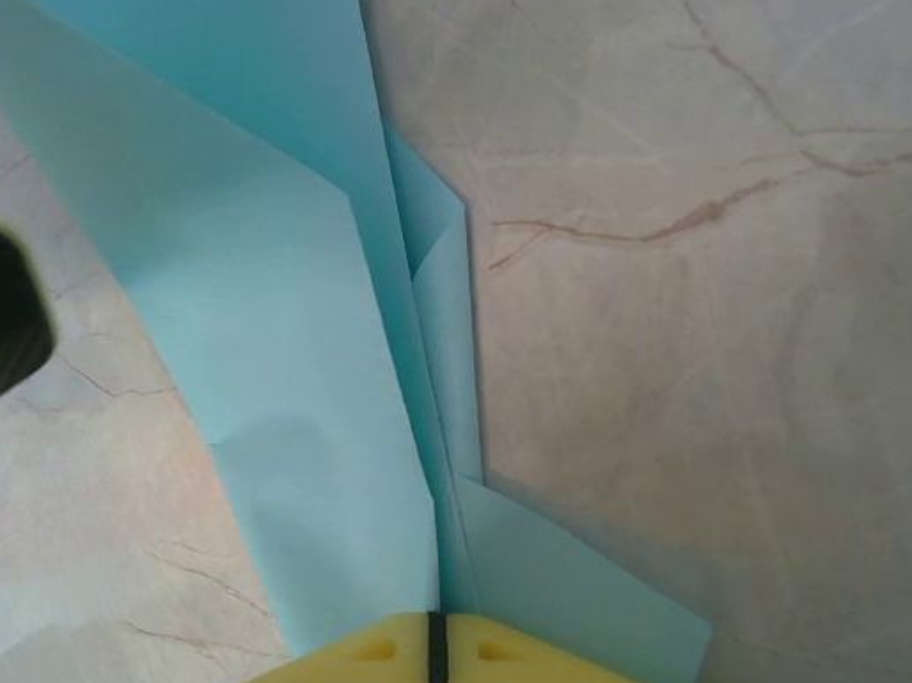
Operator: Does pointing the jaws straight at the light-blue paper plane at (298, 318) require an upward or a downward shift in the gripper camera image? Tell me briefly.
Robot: Needs to go up.
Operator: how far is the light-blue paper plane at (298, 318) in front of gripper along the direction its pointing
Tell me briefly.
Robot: Roughly 23 mm ahead of the tips.
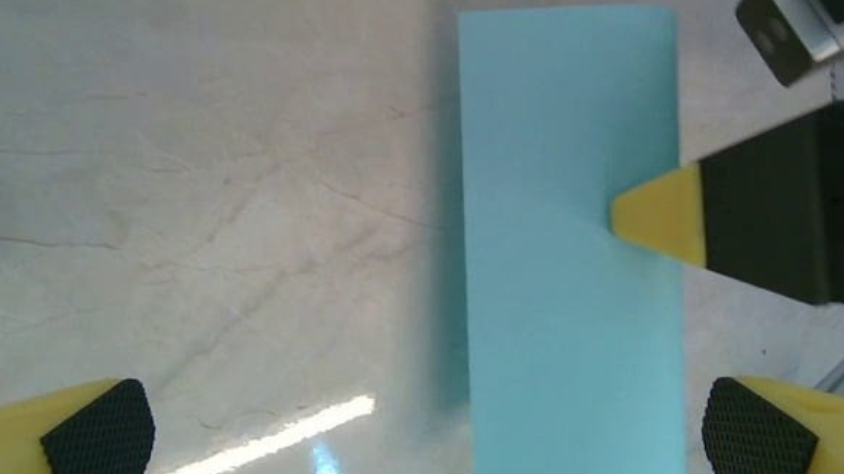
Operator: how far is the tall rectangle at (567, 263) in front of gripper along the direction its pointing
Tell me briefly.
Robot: Roughly 114 mm ahead of the tips.
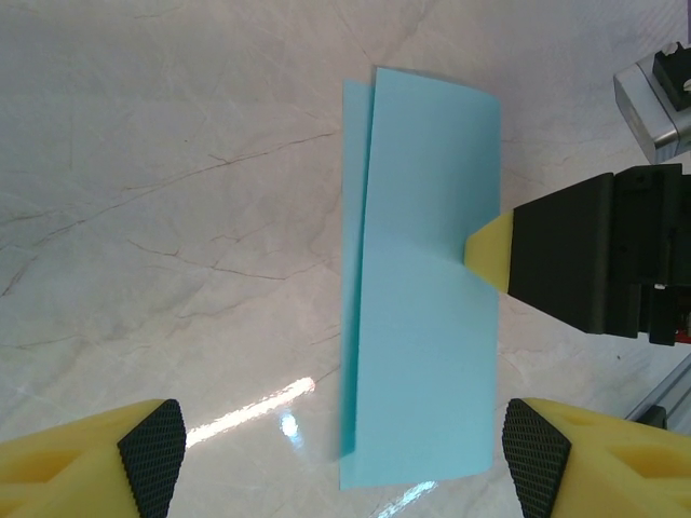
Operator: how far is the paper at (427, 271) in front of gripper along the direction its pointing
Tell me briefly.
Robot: Roughly 133 mm ahead of the tips.
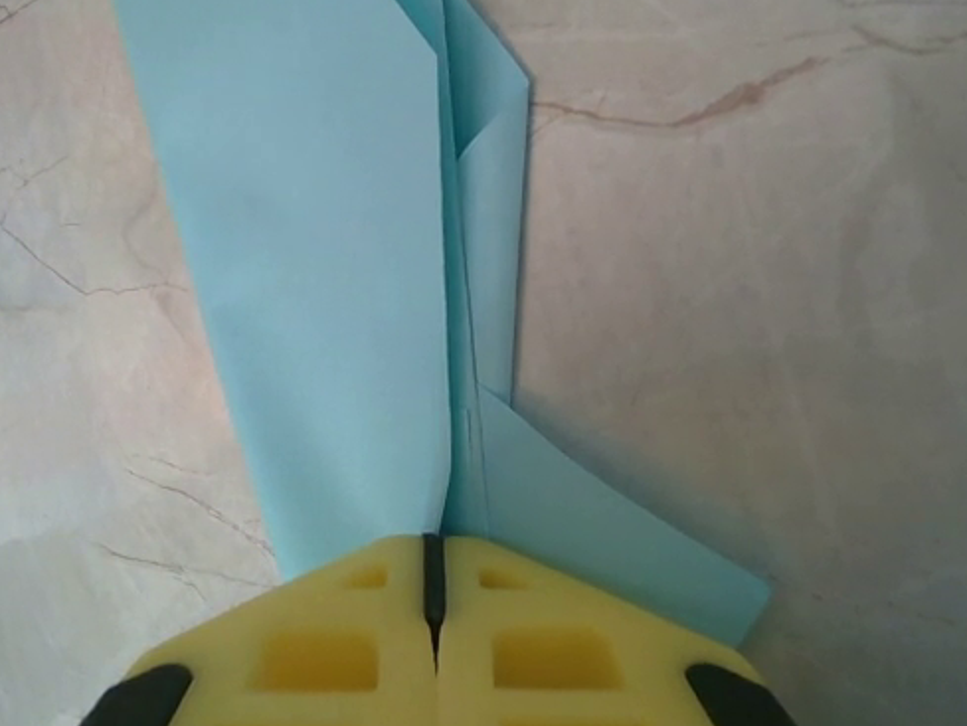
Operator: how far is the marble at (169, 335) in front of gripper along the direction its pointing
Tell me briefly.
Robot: Roughly 39 mm ahead of the tips.
